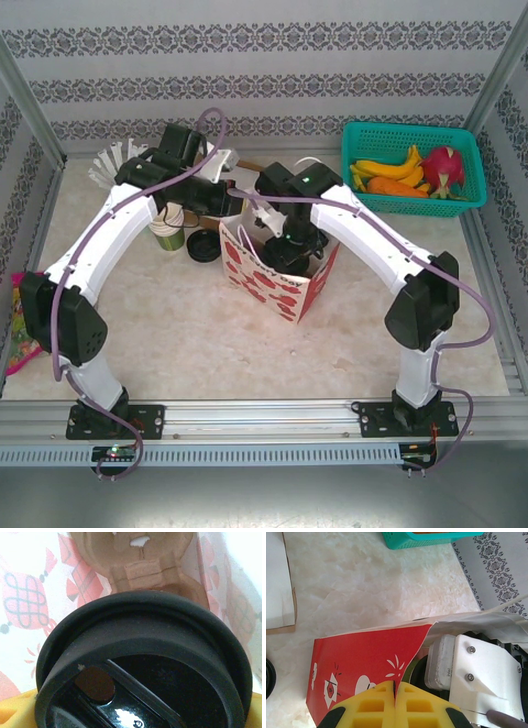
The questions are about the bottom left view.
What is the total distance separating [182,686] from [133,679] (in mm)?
17

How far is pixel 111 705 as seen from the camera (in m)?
0.073

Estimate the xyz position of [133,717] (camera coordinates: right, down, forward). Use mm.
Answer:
(1, 34, 74)

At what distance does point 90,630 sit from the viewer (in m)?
0.068

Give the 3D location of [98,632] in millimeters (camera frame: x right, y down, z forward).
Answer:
(-11, 1, 64)

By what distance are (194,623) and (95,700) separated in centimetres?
4.7

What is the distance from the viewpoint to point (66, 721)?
0.235ft

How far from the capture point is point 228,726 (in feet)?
0.219

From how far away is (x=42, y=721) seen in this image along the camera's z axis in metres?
0.072

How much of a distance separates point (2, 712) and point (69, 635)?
3.8 cm

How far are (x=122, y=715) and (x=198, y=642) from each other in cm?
4.1

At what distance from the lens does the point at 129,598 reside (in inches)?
2.57

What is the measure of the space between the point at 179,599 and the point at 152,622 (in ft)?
0.044

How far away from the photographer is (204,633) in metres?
0.067

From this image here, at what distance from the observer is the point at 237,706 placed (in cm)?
6.1

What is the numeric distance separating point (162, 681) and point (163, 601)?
0.028 metres

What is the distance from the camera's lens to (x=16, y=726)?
0.231ft

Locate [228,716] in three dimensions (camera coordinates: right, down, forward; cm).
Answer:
(3.4, 3.0, 6.4)
